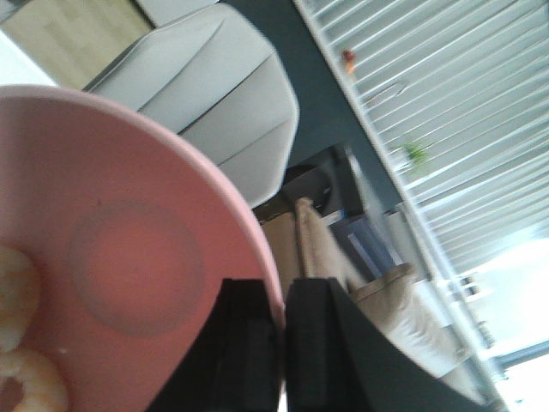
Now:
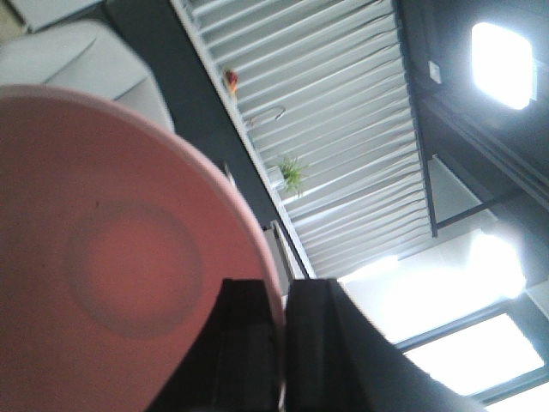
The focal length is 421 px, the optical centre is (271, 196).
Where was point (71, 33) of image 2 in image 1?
[203, 16]
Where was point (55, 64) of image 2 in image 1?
[190, 49]
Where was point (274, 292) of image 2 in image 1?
on the gripper
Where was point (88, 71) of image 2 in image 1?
[219, 52]
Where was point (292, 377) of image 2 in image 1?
on the gripper
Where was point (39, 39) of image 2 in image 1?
[176, 25]
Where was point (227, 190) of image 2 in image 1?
moved
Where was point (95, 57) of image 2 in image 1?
[225, 37]
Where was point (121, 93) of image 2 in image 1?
[249, 71]
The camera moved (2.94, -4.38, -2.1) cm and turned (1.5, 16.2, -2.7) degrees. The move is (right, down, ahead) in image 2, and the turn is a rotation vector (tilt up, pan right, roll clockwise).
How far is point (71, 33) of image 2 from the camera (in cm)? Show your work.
Match in image 1: (203, 16)
Lens distortion: small
Corrected for the turn = (203, 16) rotated by (-1.5, -16.2, 2.7) degrees = (82, 8)
Shift in y = 8 - 33 = -25 px
Pixels from centre = 8 - 196 = -188 px
Depth = (focal length · move down - pixels from centre · move ahead) / shift = (421 · (-4.38) - (-188) · (-2.1)) / (-25) = (-1843.98 - 394.8) / (-25) = -2238.78 / (-25) = 89.6 cm
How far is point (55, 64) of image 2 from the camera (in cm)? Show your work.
Match in image 1: (190, 49)
Lens distortion: small
Corrected for the turn = (190, 49) rotated by (-1.5, -16.2, 2.7) degrees = (65, 40)
Shift in y = 40 - 64 = -24 px
Pixels from centre = 40 - 196 = -156 px
Depth = (focal length · move down - pixels from centre · move ahead) / shift = (421 · (-4.38) - (-156) · (-2.1)) / (-24) = (-1843.98 - 327.6) / (-24) = -2171.58 / (-24) = 90.5 cm
